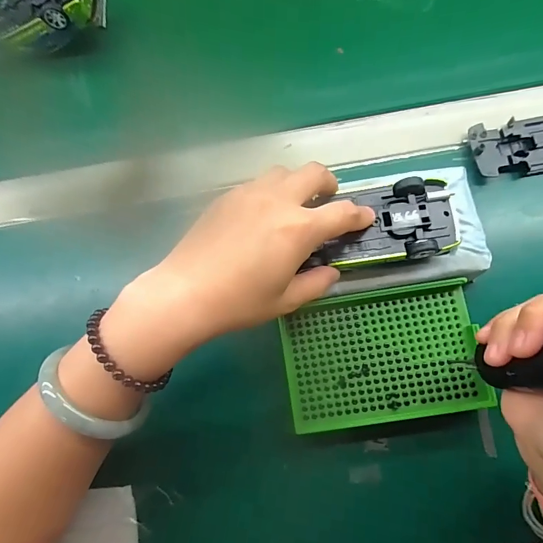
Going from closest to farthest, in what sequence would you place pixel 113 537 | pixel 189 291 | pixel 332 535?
pixel 189 291 < pixel 332 535 < pixel 113 537

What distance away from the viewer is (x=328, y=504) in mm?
262

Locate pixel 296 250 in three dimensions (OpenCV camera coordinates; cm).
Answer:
(1.3, -1.1, 20.3)

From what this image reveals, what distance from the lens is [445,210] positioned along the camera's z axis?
0.875 ft

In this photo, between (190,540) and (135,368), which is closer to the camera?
(135,368)

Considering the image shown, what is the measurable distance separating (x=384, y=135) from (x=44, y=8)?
300 mm

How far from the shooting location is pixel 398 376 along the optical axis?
10.61 inches

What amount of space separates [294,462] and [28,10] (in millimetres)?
425

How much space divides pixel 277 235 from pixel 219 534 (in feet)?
0.73

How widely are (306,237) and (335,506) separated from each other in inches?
7.79

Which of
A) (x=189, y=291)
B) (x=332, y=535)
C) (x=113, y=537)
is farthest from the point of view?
(x=113, y=537)

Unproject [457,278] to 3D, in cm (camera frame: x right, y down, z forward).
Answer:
(13.4, 0.6, 27.5)

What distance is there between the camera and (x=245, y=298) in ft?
0.65

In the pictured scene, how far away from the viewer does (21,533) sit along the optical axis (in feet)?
0.72

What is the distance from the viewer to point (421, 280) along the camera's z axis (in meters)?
0.27

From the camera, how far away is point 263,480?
269 millimetres

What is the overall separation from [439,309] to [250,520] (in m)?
0.21

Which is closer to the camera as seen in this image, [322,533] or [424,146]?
[322,533]

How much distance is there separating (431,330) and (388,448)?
9.2 cm

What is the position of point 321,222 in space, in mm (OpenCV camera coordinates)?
(27, -25, 207)

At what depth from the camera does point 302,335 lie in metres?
0.28

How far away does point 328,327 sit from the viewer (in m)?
0.28

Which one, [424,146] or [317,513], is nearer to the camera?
[317,513]
